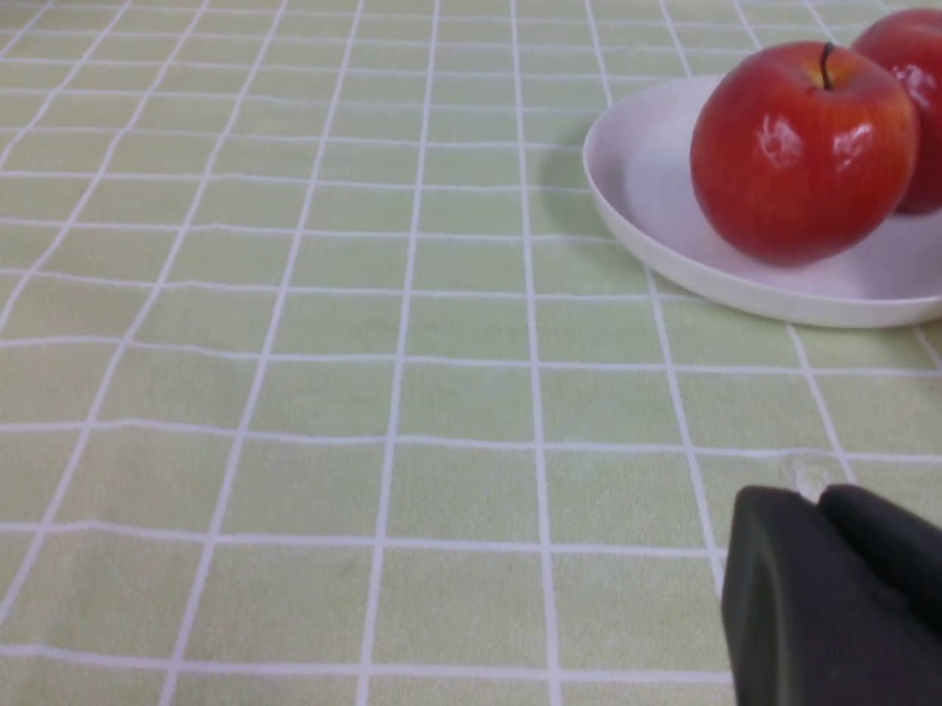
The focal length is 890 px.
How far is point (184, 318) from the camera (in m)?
0.337
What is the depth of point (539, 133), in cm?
44.9
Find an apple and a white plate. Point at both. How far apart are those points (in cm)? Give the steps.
Apple: pixel (805, 143), depth ≈ 30.8 cm
White plate: pixel (880, 283), depth ≈ 35.1 cm
Difference across the image ≈ 6.4 cm
Depth difference = 35.1 - 30.8 = 4.3 cm
Straight-line distance = √(difference across the image² + depth difference²) = √(6.4² + 4.3²) = 7.7 cm
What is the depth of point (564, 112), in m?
0.466
